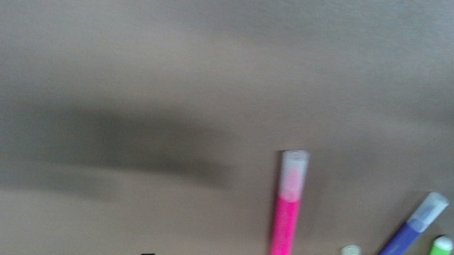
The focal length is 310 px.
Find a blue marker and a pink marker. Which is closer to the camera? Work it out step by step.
Blue marker: at (434, 202), depth ~ 25.0 cm
Pink marker: at (295, 159), depth ~ 20.4 cm
Comparison: 20.4 < 25.0
Closer: pink marker
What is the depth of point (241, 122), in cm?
18.5
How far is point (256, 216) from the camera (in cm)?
23.6
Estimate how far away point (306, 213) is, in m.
0.243
